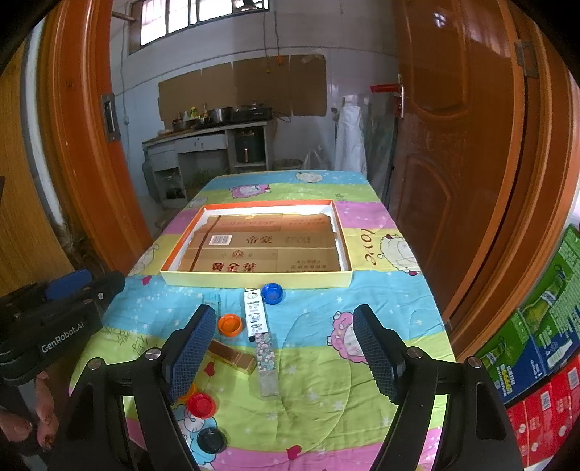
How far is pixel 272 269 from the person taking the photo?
0.36 meters

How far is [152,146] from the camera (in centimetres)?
166.7

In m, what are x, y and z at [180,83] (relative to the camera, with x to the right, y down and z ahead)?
(-1.125, -1.762, 1.717)

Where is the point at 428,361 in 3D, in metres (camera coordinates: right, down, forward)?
(0.056, 0.044, 0.067)

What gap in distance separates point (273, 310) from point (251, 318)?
0.03 metres

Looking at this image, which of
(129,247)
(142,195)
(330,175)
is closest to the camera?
(129,247)

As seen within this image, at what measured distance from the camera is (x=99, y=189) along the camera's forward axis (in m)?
0.29

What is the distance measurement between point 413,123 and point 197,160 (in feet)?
6.38

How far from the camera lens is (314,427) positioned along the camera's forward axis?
0.17 metres

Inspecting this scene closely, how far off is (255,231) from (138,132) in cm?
273.5

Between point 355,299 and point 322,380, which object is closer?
point 322,380

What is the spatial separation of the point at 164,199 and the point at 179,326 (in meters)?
2.20

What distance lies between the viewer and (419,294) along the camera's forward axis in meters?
0.29

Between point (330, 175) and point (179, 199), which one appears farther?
point (179, 199)

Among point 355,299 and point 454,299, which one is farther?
point 454,299

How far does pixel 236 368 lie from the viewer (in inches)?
8.74

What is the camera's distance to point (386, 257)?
36.9 centimetres

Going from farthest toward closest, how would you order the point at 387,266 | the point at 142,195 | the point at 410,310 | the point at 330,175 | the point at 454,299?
the point at 142,195 > the point at 330,175 > the point at 454,299 > the point at 387,266 > the point at 410,310

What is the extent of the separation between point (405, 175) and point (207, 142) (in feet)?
4.96

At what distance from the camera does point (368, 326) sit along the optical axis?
0.10m

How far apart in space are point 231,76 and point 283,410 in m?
2.46

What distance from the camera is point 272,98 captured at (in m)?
1.83

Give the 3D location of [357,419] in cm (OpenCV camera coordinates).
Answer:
(7.3, 17.5, 17.1)
